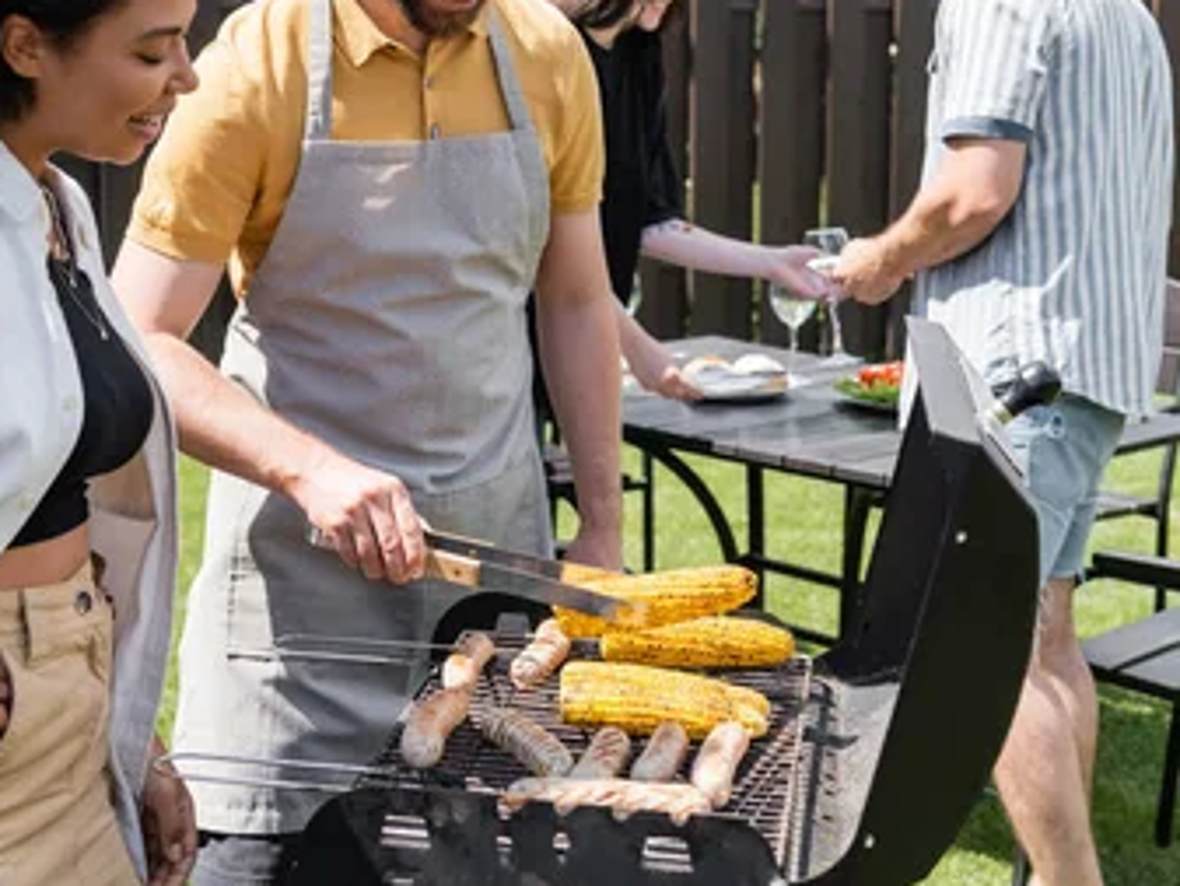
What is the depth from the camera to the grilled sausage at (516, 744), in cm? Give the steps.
Edge pixels: (481, 705), (565, 776)
Actual span across the view ≈ 11.9 cm
Span in the image = √((565 - 481)² + (776 - 705)²) = 110 px
Focal length ≈ 2130 px
Depth = focal length × actual span / span in the image = 2130 × 11.9 / 110 = 230.4 cm
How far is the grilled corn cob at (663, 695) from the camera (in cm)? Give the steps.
Edge pixels: (557, 690), (768, 718)
Actual span across the view ≈ 24.0 cm
Span in the image = √((768 - 557)² + (718 - 690)²) = 213 px
Depth = focal length × actual span / span in the image = 2130 × 24.0 / 213 = 240.0 cm
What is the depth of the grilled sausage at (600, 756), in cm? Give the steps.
Edge pixels: (569, 777), (628, 735)
Actual span across the view ≈ 7.8 cm
Span in the image = √((628 - 569)² + (777 - 735)²) = 72 px
Depth = focal length × actual span / span in the image = 2130 × 7.8 / 72 = 230.8 cm
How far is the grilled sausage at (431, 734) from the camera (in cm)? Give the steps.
Edge pixels: (459, 689), (408, 768)
Actual span across the view ≈ 10.2 cm
Span in the image = √((459 - 408)² + (768 - 689)²) = 94 px
Depth = focal length × actual span / span in the image = 2130 × 10.2 / 94 = 231.1 cm
